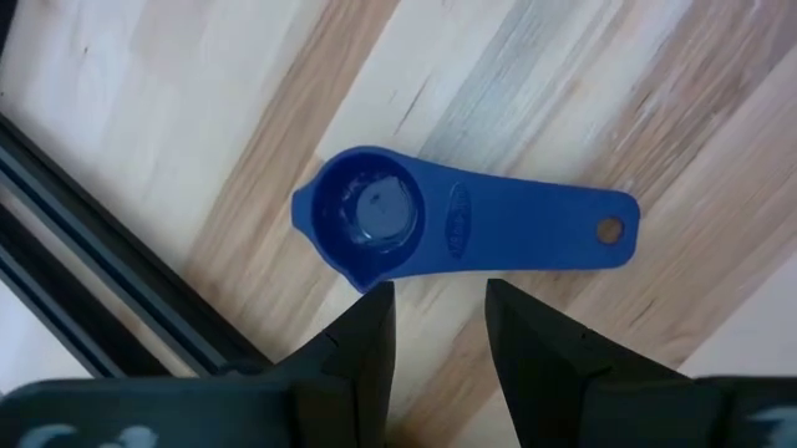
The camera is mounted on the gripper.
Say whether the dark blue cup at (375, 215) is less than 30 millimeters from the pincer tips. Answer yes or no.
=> No.
